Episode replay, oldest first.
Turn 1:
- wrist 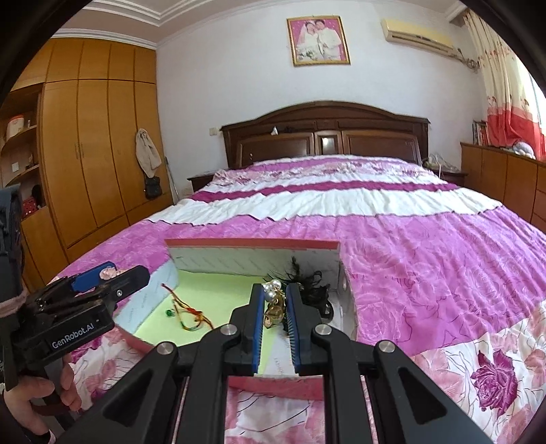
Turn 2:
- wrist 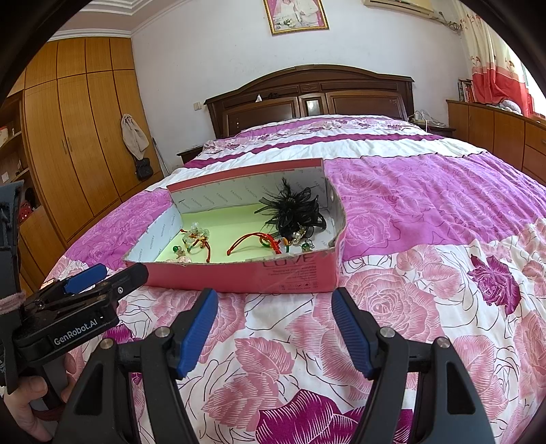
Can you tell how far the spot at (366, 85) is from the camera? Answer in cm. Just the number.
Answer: 141.5
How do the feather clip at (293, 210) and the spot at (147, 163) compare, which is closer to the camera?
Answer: feather clip at (293, 210)
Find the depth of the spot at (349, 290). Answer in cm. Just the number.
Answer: 18.4
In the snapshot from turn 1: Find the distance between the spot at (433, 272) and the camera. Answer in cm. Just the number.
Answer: 26.0
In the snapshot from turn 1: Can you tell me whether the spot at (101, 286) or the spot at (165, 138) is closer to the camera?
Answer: spot at (101, 286)
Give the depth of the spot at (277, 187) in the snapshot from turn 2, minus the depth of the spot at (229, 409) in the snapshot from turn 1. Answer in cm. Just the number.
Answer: 16.3
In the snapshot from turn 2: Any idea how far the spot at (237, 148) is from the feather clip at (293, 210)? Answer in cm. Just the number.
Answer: 107.2
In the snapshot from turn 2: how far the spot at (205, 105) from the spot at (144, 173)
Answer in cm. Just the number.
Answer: 101.1
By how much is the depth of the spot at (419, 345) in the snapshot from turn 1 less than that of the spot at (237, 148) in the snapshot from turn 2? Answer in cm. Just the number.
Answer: 101.7
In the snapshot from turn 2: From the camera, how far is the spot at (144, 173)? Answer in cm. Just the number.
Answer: 194.9
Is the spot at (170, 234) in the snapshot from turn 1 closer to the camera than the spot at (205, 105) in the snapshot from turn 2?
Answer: yep
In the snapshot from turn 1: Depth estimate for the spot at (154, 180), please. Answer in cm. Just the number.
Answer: 202.5
